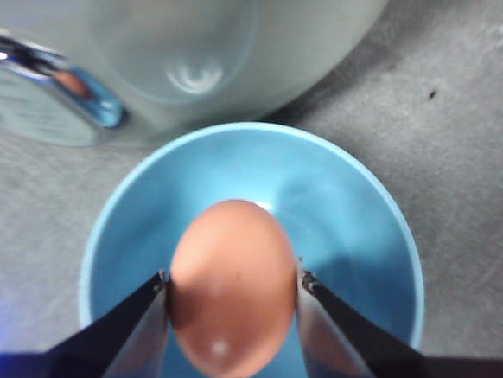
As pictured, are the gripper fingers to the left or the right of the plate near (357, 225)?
Left.
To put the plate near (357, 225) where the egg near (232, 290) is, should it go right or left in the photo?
Left.
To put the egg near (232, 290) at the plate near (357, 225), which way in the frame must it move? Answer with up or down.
Up.
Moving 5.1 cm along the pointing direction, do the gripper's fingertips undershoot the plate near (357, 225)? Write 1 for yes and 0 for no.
0
